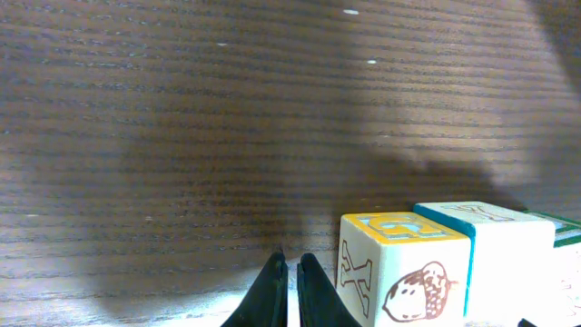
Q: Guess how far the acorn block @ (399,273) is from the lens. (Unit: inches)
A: 3.2in.
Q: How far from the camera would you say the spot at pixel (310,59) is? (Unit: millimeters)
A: 98mm.
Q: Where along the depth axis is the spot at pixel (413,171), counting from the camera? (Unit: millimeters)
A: 113mm.
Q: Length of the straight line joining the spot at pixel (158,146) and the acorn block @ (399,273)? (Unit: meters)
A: 0.080m.
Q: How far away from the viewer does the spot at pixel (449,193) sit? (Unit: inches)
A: 4.6in.
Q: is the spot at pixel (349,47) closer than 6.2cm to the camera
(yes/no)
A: No.
